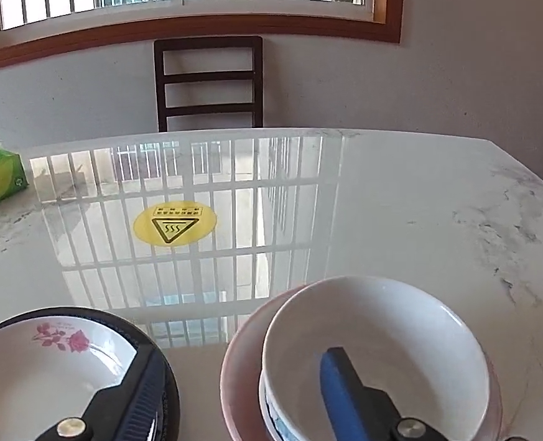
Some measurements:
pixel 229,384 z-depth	0.172 m
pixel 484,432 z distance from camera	0.139 m
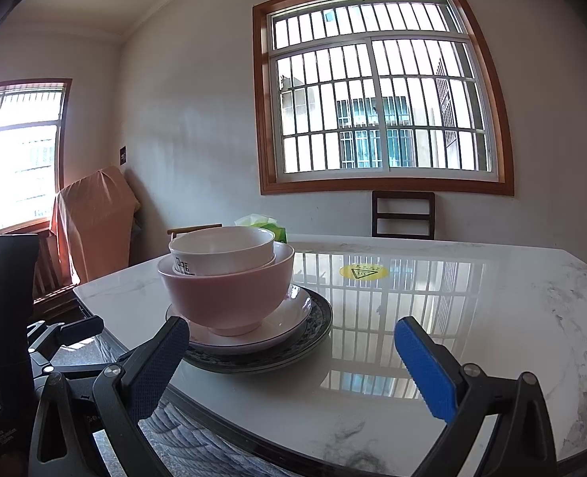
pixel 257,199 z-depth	1.580 m
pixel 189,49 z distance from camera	1.564 m
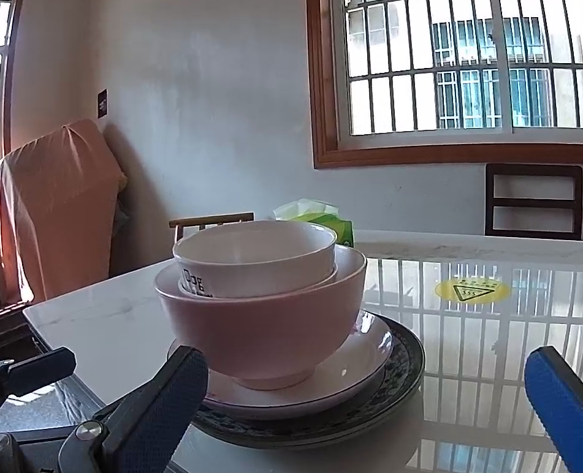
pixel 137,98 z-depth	2.223 m
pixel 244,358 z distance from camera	0.208 m
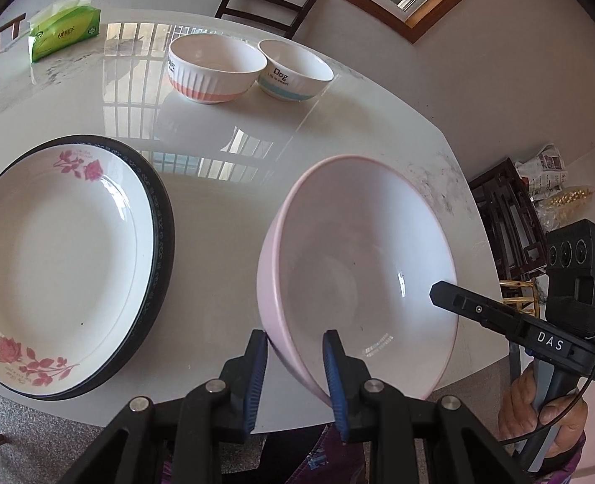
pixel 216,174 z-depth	0.227 m
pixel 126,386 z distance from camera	0.123 m
